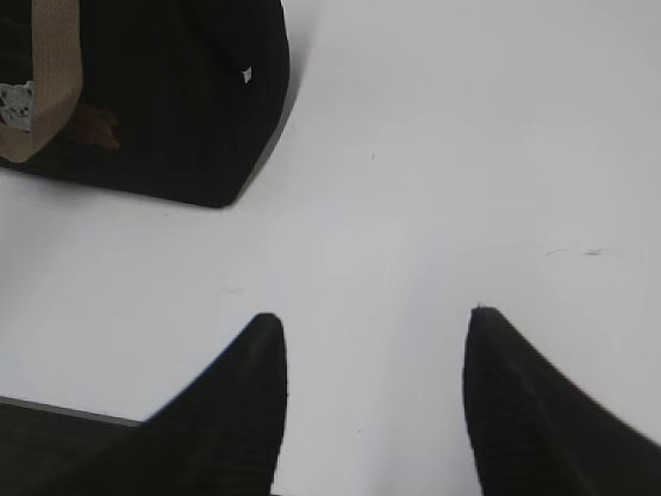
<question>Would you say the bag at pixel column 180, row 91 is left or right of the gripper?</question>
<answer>left</answer>
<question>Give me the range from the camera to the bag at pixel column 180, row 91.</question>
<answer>about 35.5 centimetres</answer>
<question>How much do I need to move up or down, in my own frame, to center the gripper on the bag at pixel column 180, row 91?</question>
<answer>0.6 centimetres up</answer>
